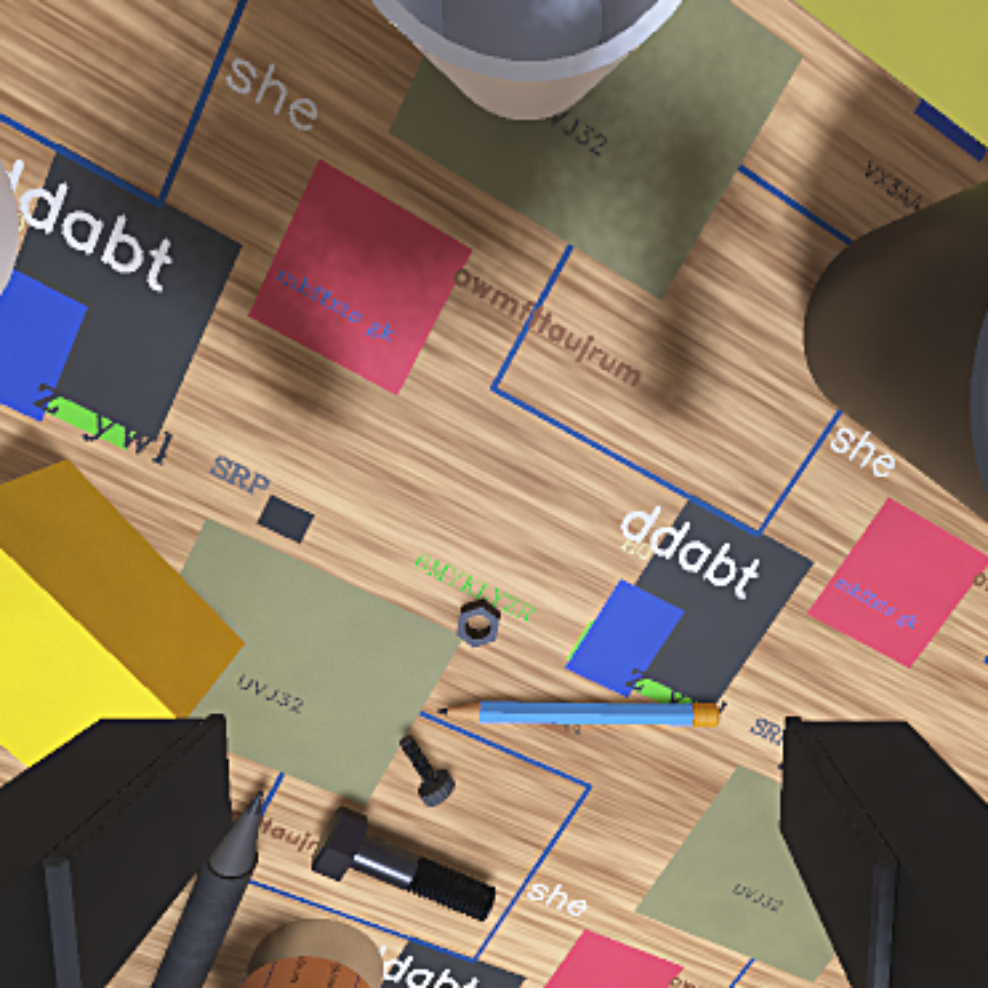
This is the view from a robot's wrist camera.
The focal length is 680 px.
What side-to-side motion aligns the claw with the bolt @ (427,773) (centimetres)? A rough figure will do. left by 4 centimetres
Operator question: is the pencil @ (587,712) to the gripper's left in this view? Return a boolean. false
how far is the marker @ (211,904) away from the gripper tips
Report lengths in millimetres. approximately 202 millimetres
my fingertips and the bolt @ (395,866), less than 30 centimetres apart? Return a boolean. true
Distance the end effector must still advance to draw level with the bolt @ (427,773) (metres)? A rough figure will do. approximately 0.13 metres
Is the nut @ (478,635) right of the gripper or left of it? left
